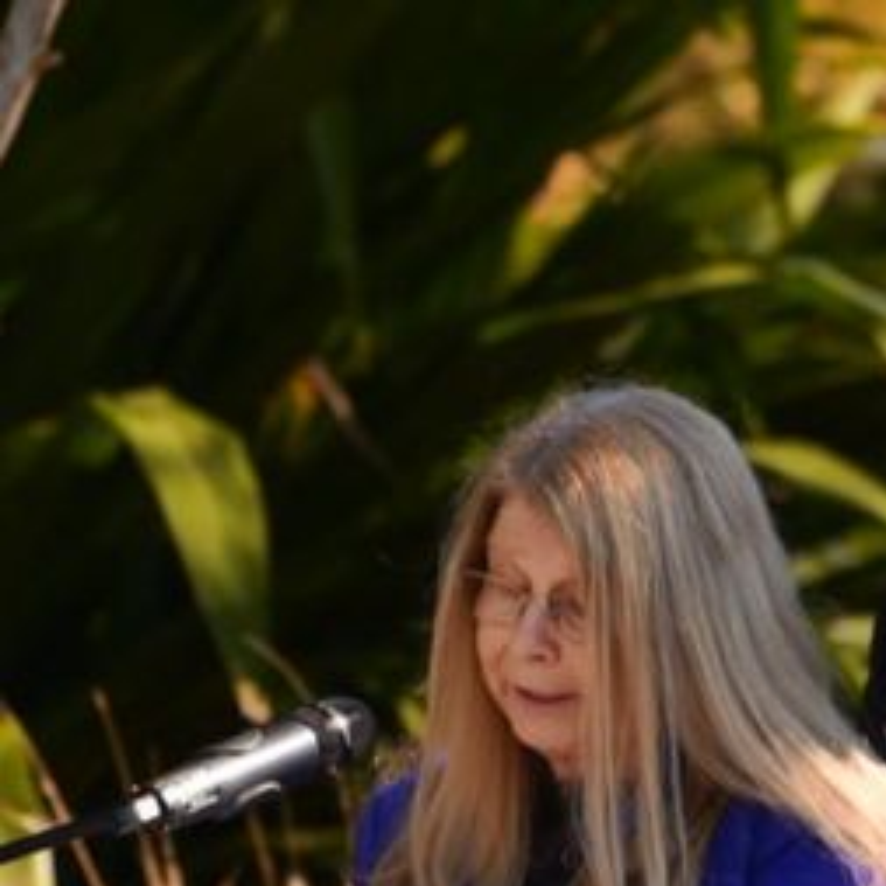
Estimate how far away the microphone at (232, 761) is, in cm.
598.4
